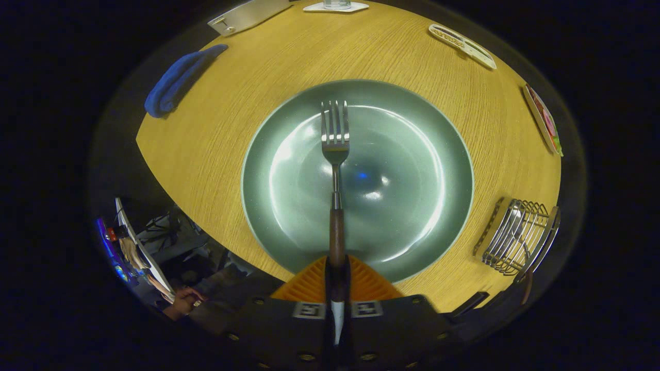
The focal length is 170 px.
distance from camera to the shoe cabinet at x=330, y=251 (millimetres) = not in frame
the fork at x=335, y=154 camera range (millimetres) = 148
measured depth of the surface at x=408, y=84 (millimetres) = 143
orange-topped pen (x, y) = no orange-topped pen visible
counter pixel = x=216, y=129
